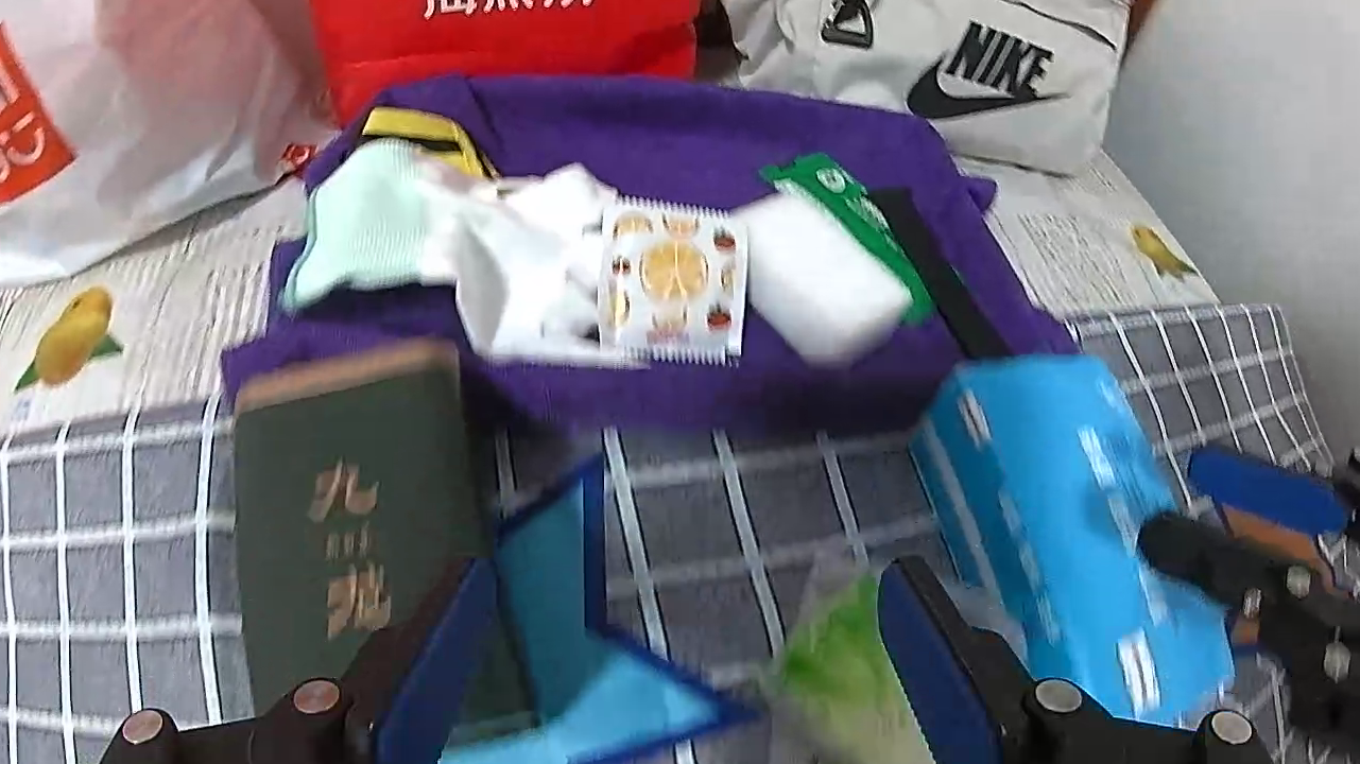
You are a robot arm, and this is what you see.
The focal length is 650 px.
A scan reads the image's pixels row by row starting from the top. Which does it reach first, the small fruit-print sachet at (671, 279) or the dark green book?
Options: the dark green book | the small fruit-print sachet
the small fruit-print sachet

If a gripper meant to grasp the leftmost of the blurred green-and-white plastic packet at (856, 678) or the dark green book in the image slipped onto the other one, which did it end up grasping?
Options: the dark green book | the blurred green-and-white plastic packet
the blurred green-and-white plastic packet

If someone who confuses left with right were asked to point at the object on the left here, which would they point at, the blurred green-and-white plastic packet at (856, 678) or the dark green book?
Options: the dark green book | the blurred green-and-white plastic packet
the blurred green-and-white plastic packet

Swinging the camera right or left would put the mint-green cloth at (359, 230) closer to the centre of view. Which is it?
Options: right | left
left

